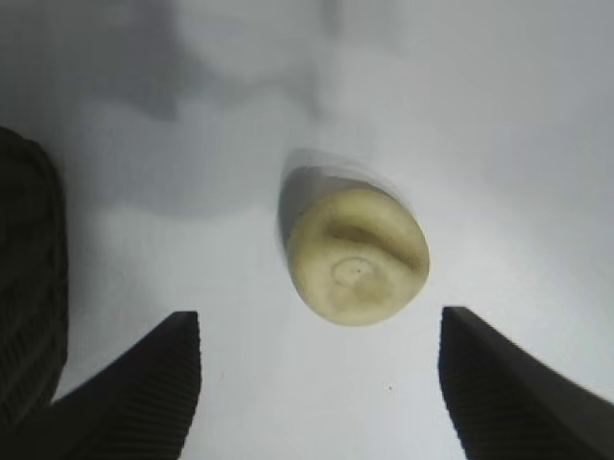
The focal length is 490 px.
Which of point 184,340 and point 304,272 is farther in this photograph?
point 304,272

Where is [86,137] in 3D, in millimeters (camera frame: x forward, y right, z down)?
(225, -101, -37)

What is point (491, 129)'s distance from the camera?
213mm

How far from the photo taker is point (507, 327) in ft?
0.742

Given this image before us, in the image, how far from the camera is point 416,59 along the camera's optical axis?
0.211m

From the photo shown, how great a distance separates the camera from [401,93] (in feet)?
0.700

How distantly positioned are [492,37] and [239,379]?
0.192 m

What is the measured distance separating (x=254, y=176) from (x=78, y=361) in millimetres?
125

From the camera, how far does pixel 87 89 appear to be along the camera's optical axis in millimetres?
222

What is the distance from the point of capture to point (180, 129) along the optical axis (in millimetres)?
222

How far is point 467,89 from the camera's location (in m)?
0.212

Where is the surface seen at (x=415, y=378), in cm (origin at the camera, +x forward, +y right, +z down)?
(23.6, 5.0, 7.6)

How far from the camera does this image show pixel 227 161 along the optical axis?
223mm

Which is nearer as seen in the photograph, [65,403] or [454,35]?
[65,403]

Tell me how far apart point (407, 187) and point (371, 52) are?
0.198ft

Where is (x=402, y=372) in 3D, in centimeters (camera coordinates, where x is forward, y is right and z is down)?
(23.6, 4.4, 7.3)

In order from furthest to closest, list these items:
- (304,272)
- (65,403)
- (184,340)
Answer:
(304,272), (184,340), (65,403)

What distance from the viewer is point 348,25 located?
0.690 ft

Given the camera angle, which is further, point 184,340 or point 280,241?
point 280,241

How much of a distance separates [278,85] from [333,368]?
13.5 cm

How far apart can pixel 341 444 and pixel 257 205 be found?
0.410 ft

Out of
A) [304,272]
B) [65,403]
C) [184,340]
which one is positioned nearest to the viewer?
[65,403]

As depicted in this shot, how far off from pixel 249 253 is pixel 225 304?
0.028 m
